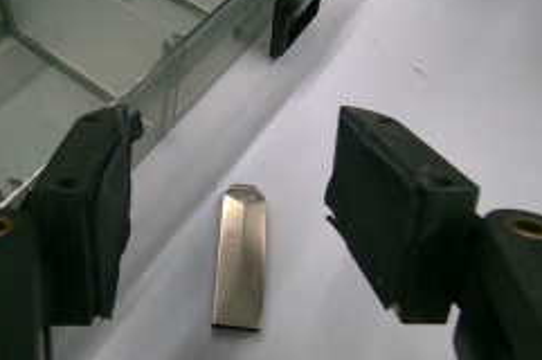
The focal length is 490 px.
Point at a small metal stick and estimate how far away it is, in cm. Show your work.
Position in the image: (244, 259)
Edge pixels: (236, 327), (247, 185)
Size in pixels = √((247 − 236)² + (327 − 185)²) = 142 px
Real size ≈ 3.7 cm
Distance from the camera = focal length × real size ÷ size in pixels = 490 × 3.7 ÷ 142 = 12.8 cm
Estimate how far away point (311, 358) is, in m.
0.118
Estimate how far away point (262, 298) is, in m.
0.120
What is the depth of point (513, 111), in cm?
16.5
